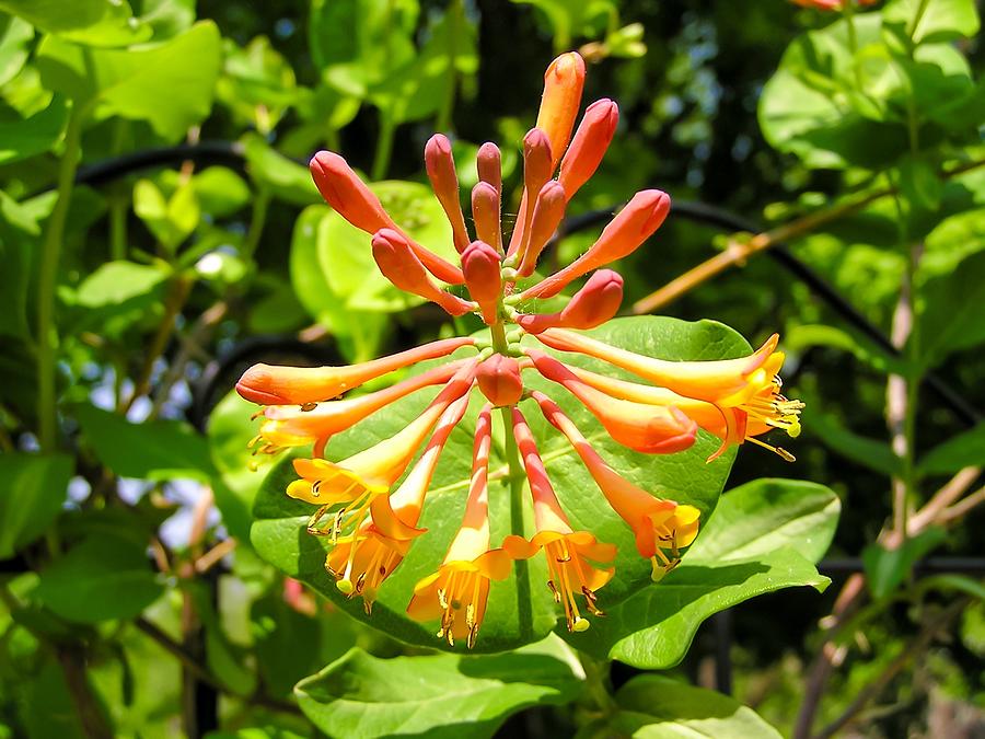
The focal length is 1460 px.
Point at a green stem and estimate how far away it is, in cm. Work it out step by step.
Position in the image: (50, 284)
Endpoints: (41, 445), (73, 106)
Span in the image = sqrt((73 - 41)**2 + (445 - 106)**2) = 341 px
True span ~ 8.1 cm
Depth = focal length * true span / span in the image = 1460 * 8.1 / 341 = 34.7 cm
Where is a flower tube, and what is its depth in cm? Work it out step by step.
Position in the image: (466, 557)
Endpoints: (449, 645), (490, 406)
Span in the image = sqrt((490 - 449)**2 + (645 - 406)**2) = 242 px
True span ~ 4.1 cm
Depth = focal length * true span / span in the image = 1460 * 4.1 / 242 = 24.7 cm
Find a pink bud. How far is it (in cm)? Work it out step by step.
Position in the image: (611, 241)
Endpoints: (524, 299), (669, 196)
Span in the image = sqrt((669 - 524)**2 + (299 - 196)**2) = 178 px
True span ~ 3.1 cm
Depth = focal length * true span / span in the image = 1460 * 3.1 / 178 = 25.4 cm
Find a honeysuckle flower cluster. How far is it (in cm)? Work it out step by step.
Position in the image: (495, 372)
Endpoints: (412, 613), (617, 110)
Span in the image = sqrt((617 - 412)**2 + (613 - 110)**2) = 543 px
True span ~ 9.4 cm
Depth = focal length * true span / span in the image = 1460 * 9.4 / 543 = 25.3 cm
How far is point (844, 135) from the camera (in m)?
0.381
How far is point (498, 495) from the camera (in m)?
0.270
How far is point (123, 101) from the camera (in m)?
0.356
